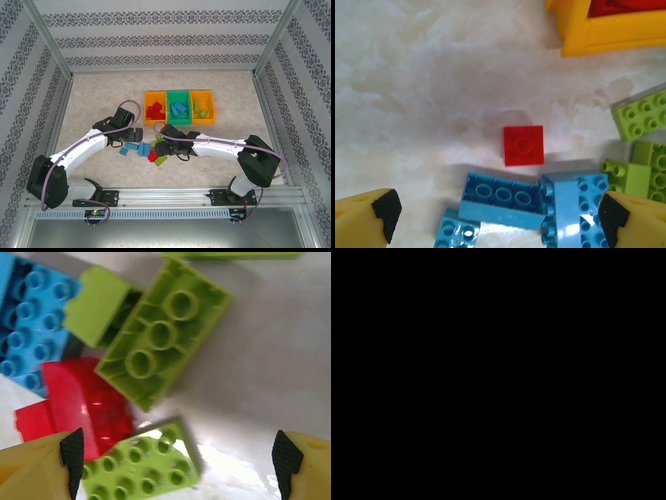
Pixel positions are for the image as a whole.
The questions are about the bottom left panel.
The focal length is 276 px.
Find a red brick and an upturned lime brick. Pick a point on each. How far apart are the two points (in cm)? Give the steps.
Red brick: pixel (75, 405), depth ≈ 12.4 cm
Upturned lime brick: pixel (163, 332), depth ≈ 12.7 cm
Gap in the image plane ≈ 5.2 cm
Depth gap = 12.7 − 12.4 = 0.3 cm
Total distance = √(gap in the image plane² + depth gap²) = √(5.2² + 0.3²) = 5.2 cm
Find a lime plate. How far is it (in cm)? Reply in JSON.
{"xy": [141, 464], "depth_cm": 13.9}
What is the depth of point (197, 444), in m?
0.140
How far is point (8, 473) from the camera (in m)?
0.070
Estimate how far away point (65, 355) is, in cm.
14.4
